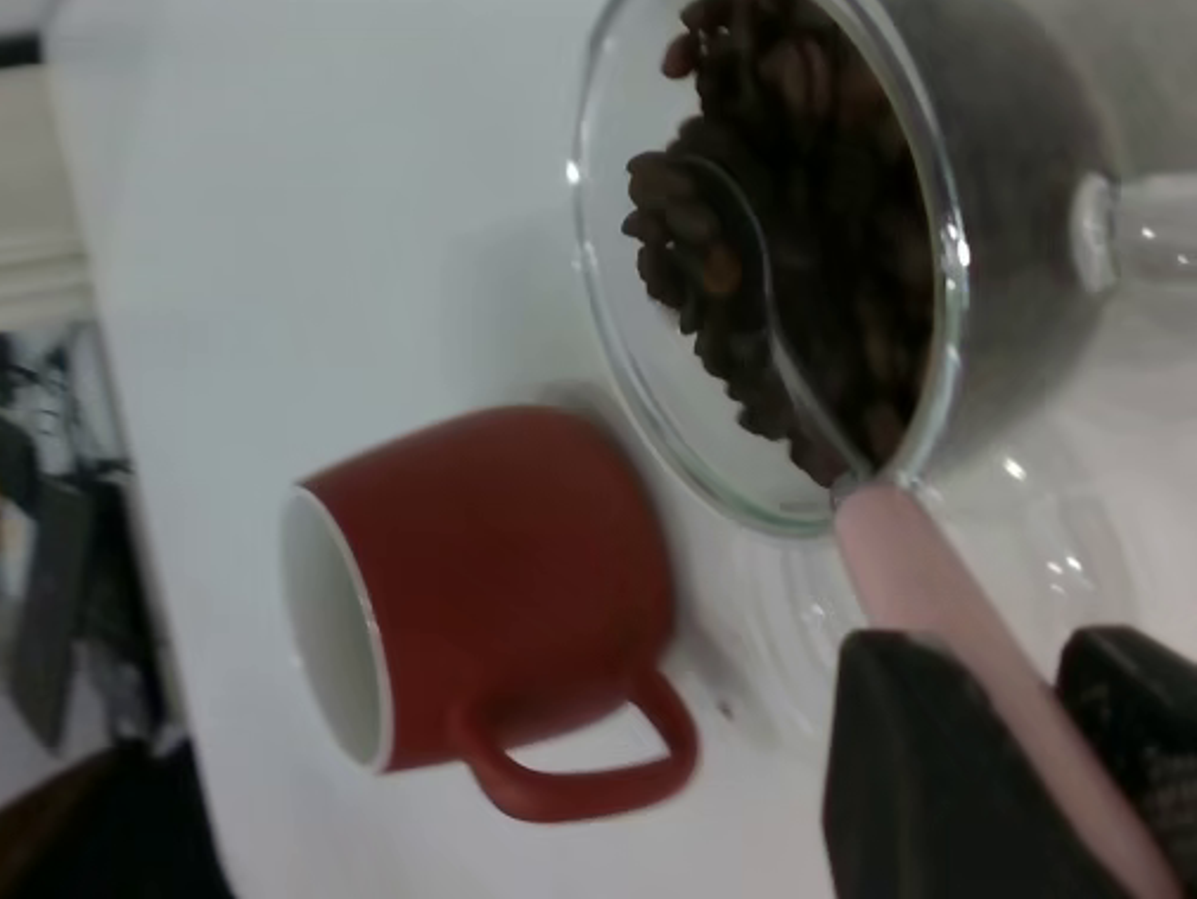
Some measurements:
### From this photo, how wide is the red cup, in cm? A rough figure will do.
11

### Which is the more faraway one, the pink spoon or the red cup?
red cup

